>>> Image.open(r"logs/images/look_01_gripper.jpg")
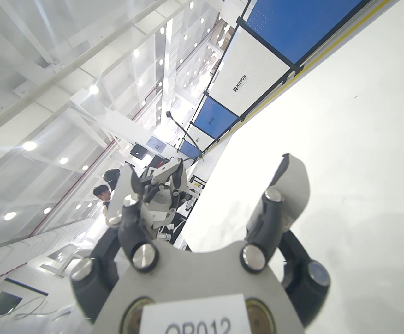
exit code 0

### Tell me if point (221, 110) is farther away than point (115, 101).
no

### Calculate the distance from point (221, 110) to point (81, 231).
8.79 m

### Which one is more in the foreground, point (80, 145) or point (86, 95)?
point (86, 95)

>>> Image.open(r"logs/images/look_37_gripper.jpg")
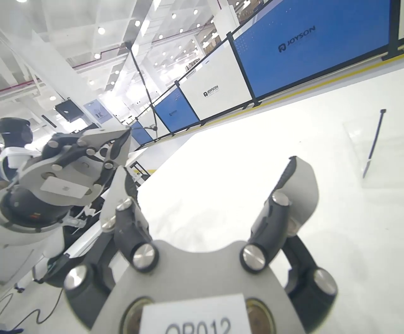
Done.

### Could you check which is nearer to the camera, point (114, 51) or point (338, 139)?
point (338, 139)

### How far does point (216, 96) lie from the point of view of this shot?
2.74 m

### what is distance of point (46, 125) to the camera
4.74 m

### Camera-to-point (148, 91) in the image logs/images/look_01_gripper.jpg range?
7.60 m

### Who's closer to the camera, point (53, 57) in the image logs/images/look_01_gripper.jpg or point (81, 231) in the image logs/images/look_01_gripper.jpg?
point (53, 57) in the image logs/images/look_01_gripper.jpg

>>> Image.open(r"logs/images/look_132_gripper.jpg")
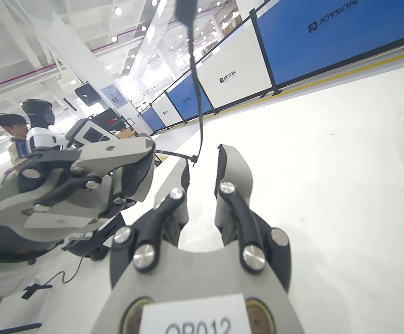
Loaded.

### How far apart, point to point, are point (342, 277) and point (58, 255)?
3.39 m

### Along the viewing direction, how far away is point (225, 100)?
2.95 m

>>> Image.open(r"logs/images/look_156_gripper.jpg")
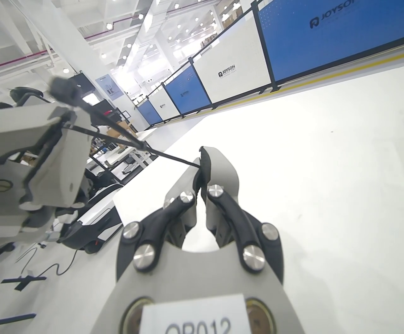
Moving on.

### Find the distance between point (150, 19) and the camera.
5.07 m

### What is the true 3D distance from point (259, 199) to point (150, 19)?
7.32 m

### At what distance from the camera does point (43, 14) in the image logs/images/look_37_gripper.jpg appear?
4.17 m

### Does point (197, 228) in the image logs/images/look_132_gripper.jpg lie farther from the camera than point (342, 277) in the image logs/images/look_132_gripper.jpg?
yes

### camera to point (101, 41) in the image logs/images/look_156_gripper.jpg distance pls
5.23 m

